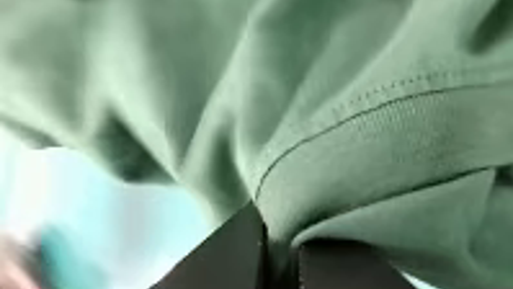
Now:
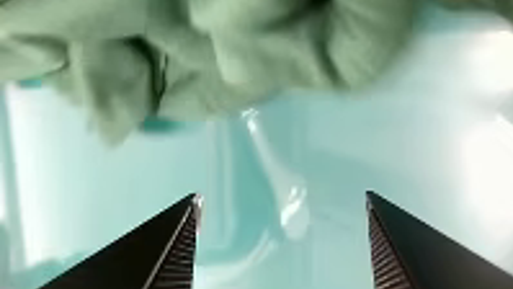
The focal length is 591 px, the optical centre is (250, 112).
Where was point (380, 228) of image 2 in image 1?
on the gripper
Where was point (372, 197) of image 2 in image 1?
on the gripper
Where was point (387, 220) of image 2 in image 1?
on the gripper
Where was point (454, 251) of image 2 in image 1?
on the gripper
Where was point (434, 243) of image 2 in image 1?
on the gripper
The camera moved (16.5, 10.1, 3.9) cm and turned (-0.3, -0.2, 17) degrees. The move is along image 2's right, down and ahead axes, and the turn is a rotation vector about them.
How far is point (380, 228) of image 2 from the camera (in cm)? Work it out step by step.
Match in image 1: it moves with the camera, so can't triangulate
Estimated depth ≈ 17.3 cm
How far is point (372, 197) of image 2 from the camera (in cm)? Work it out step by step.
Match in image 1: it moves with the camera, so can't triangulate
Estimated depth ≈ 18.9 cm
